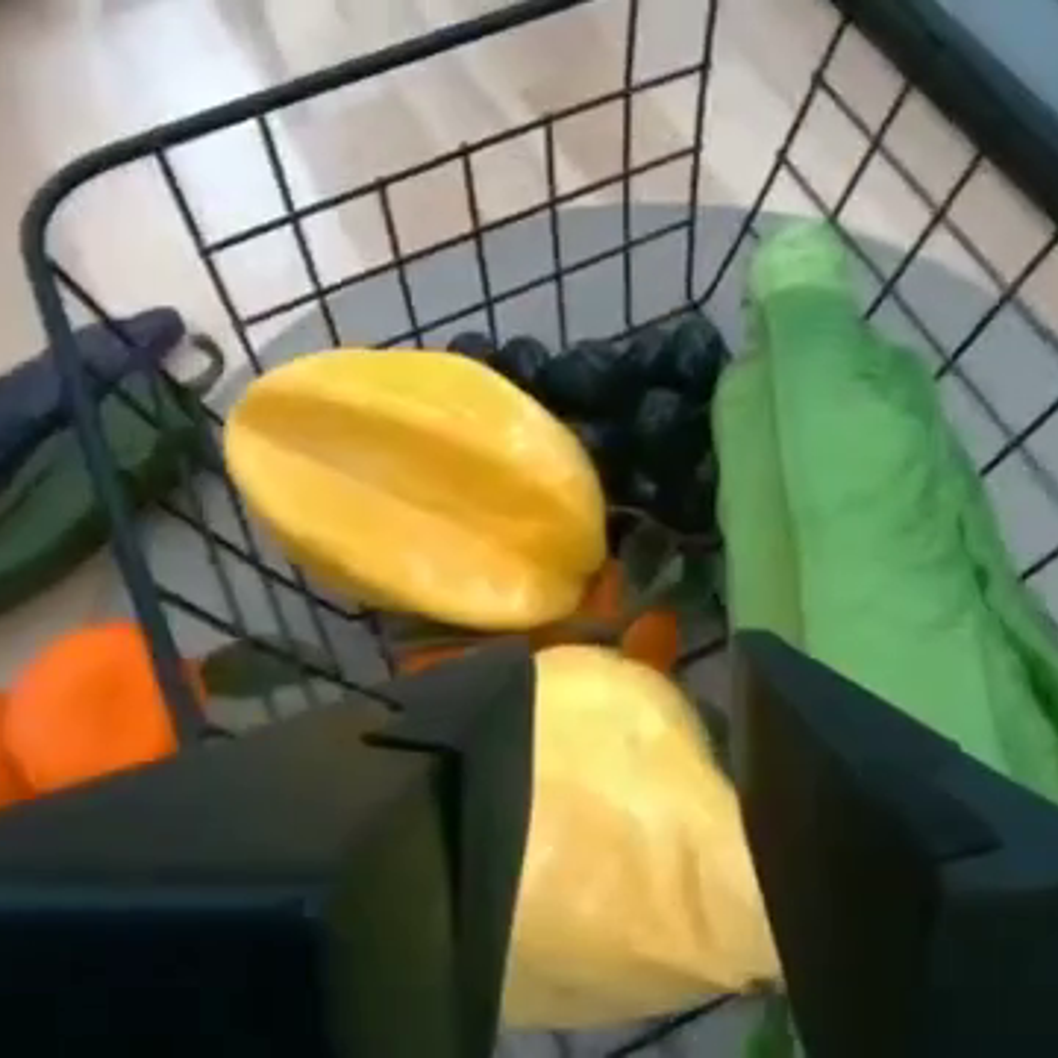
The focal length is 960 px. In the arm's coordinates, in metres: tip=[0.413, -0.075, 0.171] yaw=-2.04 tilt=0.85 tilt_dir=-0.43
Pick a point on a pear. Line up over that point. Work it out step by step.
Pear: at (615, 853)
Where the gripper would land: (611, 810)
Gap right in the image ≈ 0.000 m
Gap up in the image ≈ -0.008 m
Image right, in the arm's axes = (cos(yaw), sin(yaw)) = (cos(-2.04), sin(-2.04)) = (-0.452, -0.892)
Image up, in the arm's axes = (-sin(yaw), cos(yaw)) = (0.892, -0.452)
Move = gap right × image right + gap up × image up = 0.000 × (-0.452, -0.892) + (-0.008) × (0.892, -0.452) = (-0.007, 0.004) m
Target = tip + move = (0.413, -0.075) + (-0.007, 0.004) = (0.406, -0.071) m
Distance to move = √((-0.007)² + 0.004²) = 0.008 m
Lined up to begin with (within 0.02 m)? 0.008 < 0.02, so yes
